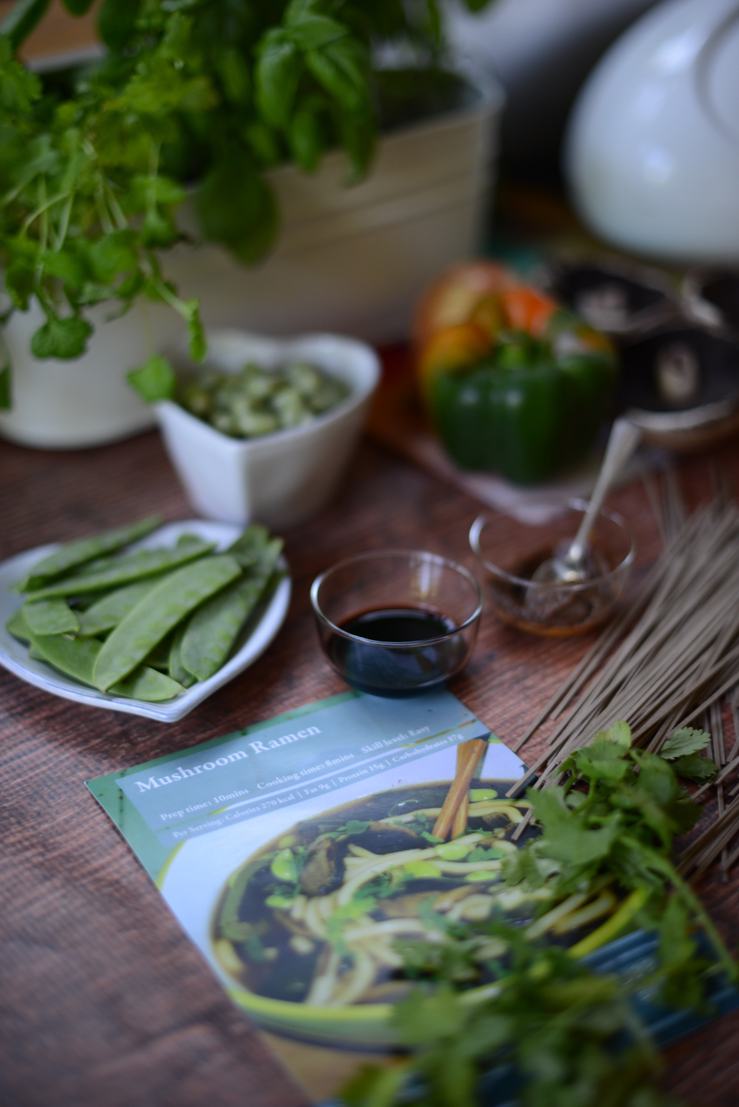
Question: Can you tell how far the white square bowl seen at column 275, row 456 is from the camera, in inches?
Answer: 27.3

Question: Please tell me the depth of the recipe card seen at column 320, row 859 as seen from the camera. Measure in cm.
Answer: 56.5

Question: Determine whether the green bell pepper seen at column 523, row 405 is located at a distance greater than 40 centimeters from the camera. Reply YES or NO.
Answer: YES

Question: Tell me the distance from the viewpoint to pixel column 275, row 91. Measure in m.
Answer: 0.666

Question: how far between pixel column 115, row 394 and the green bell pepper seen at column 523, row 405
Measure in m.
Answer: 0.223

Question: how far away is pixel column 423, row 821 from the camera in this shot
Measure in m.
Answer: 0.579

